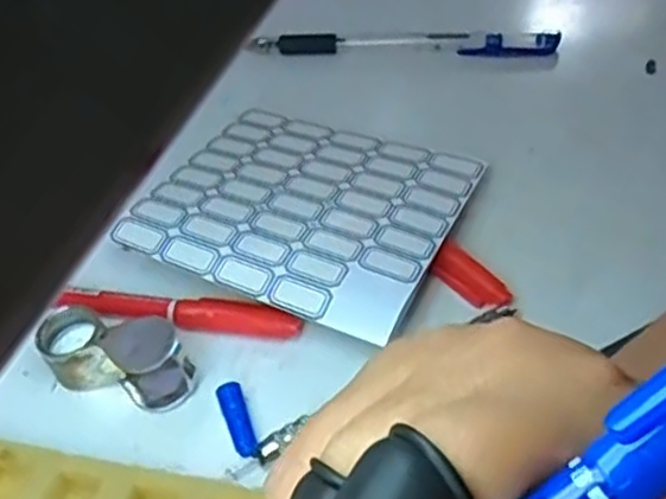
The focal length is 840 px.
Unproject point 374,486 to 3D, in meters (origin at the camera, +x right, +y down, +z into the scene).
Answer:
(0.006, 0.035, 0.128)

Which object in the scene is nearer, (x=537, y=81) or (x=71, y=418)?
(x=71, y=418)

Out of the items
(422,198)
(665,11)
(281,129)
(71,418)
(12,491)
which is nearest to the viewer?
(12,491)

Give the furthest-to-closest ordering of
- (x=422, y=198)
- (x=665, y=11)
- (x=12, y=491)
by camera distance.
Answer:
(x=665, y=11) > (x=422, y=198) > (x=12, y=491)

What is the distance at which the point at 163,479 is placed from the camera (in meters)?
0.27

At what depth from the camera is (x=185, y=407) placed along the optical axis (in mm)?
303

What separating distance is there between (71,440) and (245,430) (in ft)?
0.21

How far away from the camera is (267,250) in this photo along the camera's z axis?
0.32 m

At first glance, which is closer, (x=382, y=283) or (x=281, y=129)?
(x=382, y=283)

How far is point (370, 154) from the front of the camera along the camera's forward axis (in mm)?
364

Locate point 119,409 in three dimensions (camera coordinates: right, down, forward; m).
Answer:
(-0.078, 0.058, 0.306)

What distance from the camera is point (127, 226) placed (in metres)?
0.33

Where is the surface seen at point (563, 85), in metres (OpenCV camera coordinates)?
(0.110, -0.079, 0.404)

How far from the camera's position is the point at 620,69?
41.1 centimetres

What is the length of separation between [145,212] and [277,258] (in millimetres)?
60

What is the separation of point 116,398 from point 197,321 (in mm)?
41

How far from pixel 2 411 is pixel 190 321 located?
0.07 metres

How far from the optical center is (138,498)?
0.867 ft

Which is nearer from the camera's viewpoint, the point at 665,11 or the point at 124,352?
the point at 124,352

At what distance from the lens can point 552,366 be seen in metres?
0.15

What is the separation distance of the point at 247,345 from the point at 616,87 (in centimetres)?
22.2

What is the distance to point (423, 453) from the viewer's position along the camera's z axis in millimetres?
126
